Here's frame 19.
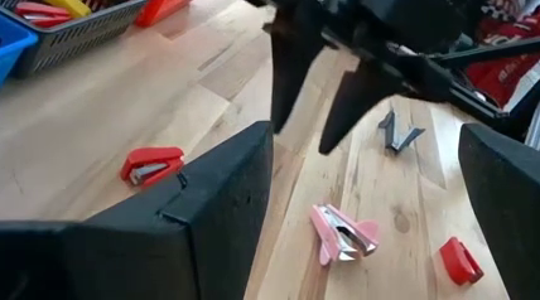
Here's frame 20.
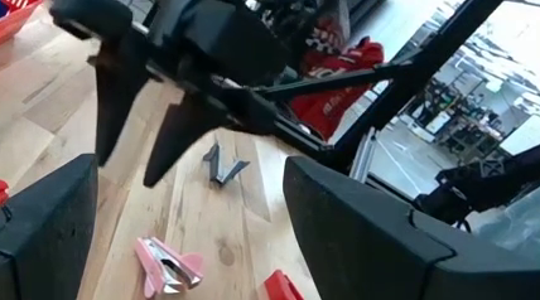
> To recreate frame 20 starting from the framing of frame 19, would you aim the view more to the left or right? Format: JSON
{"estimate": "right"}
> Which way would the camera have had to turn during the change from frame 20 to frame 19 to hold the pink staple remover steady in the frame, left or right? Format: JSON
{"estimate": "right"}
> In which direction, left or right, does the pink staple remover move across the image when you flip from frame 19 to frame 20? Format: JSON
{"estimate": "left"}
